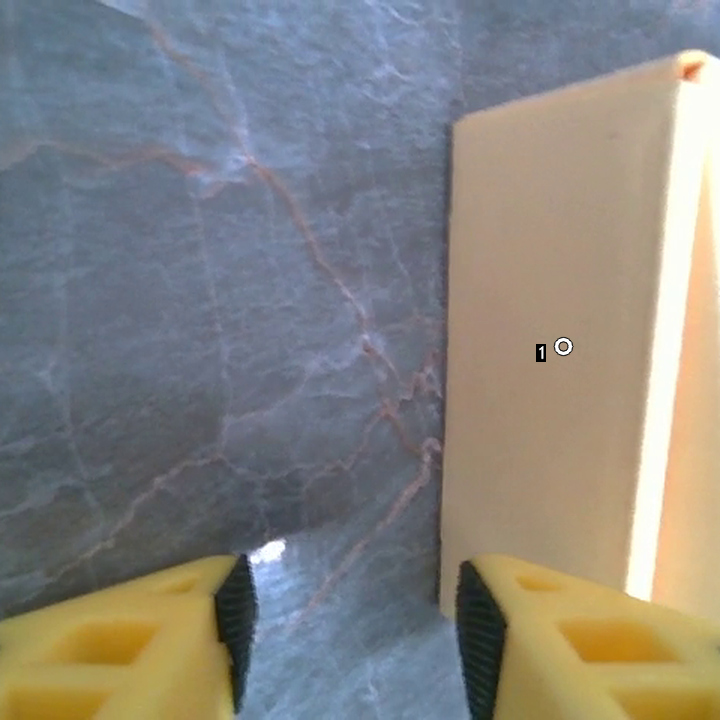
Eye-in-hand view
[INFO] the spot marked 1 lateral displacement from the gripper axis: right by 0.033 m
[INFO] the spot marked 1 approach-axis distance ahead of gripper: 0.015 m
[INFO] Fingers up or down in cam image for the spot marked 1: up
